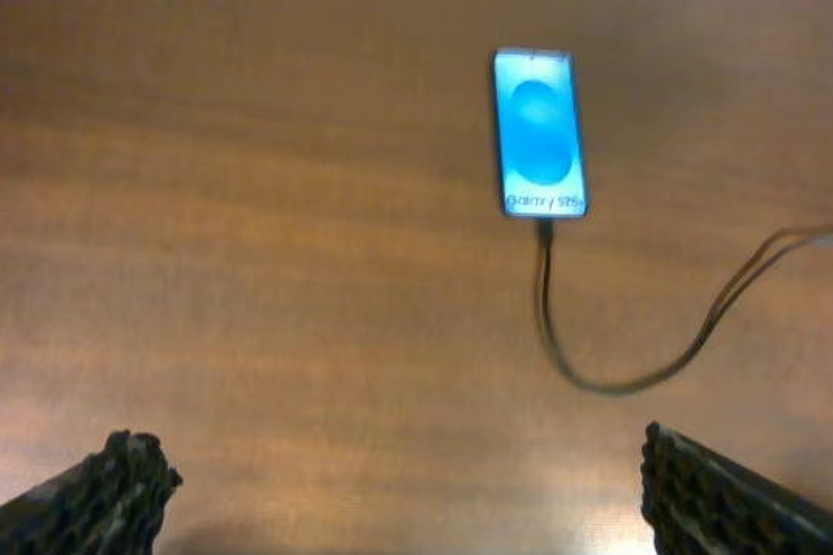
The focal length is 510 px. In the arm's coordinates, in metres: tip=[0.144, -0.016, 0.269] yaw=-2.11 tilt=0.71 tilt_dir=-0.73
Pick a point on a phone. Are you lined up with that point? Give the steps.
Phone: at (544, 191)
Where the gripper would land, going straight down: (345, 418)
Offset right in the picture ≈ 0.162 m
Offset up in the picture ≈ 0.188 m
Picture right, in the arm's axes = (cos(yaw), sin(yaw)) = (cos(-2.11), sin(-2.11)) = (-0.513, -0.858)
Picture up, in the arm's axes = (-sin(yaw), cos(yaw)) = (0.858, -0.513)
Move = offset right × picture right + offset up × picture up = 0.162 × (-0.513, -0.858) + 0.188 × (0.858, -0.513) = (0.078, -0.235) m
Goal = tip + move = (0.144, -0.016) + (0.078, -0.235) = (0.222, -0.251) m
Length of the move = √(0.078² + (-0.235)²) = 0.248 m
Lined up (within 0.02 m)? 0.248 ≥ 0.02, so no
